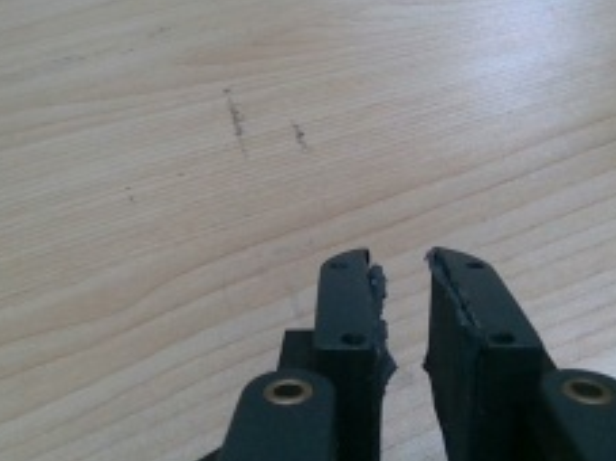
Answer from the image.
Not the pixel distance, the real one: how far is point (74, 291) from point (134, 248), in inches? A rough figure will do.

1 in

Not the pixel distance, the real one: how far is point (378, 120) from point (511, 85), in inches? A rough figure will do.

2 in

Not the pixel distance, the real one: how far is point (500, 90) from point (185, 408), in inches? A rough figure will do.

6 in

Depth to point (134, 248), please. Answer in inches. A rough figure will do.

8 in

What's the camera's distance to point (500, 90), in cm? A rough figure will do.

22 cm

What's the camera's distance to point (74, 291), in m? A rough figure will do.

0.19 m

